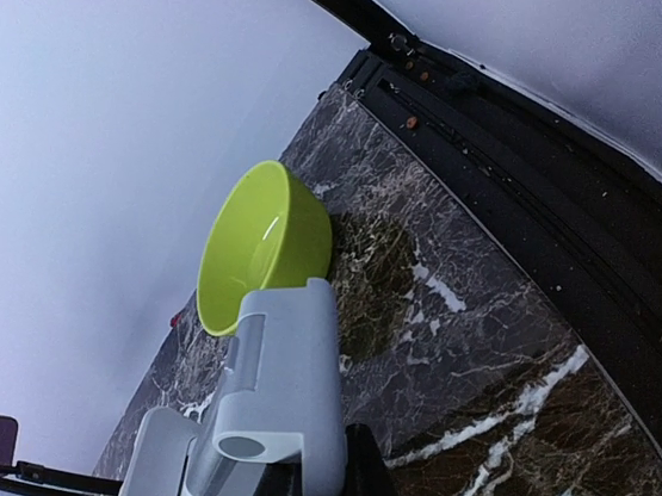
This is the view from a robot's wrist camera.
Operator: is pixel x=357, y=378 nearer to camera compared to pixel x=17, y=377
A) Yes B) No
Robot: A
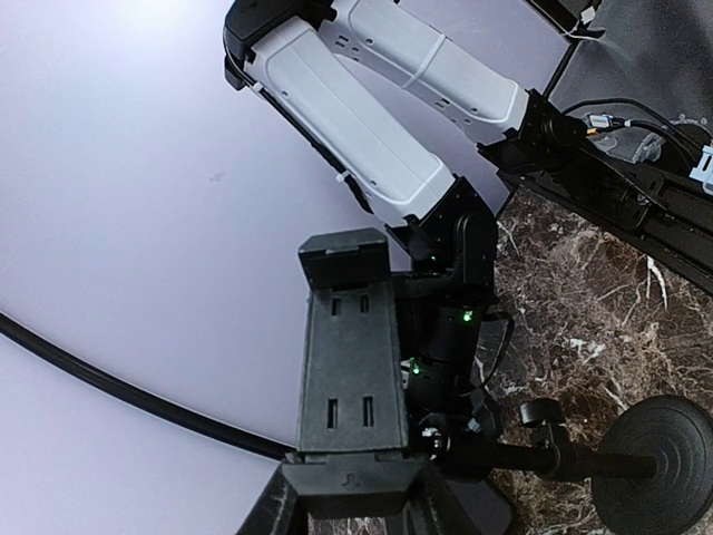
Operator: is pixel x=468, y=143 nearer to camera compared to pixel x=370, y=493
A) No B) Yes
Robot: A
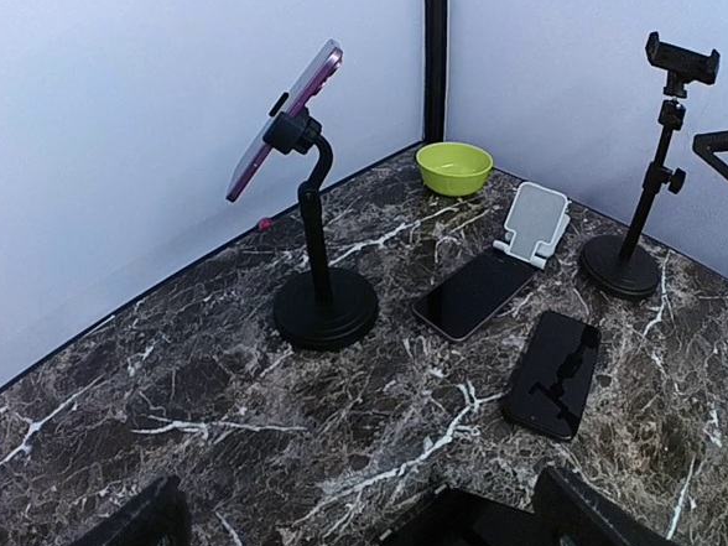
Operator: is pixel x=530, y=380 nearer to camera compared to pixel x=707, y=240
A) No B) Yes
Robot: B
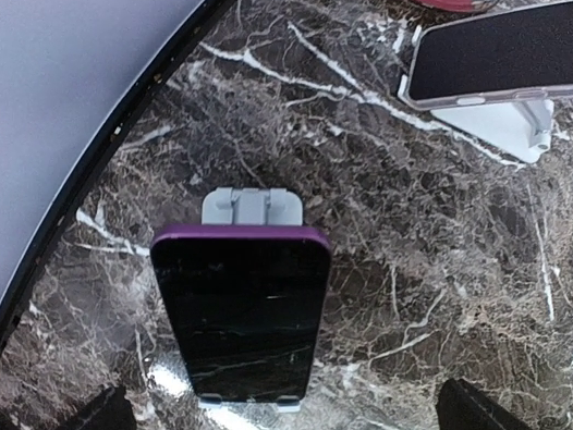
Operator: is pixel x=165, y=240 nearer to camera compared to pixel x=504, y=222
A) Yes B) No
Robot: A
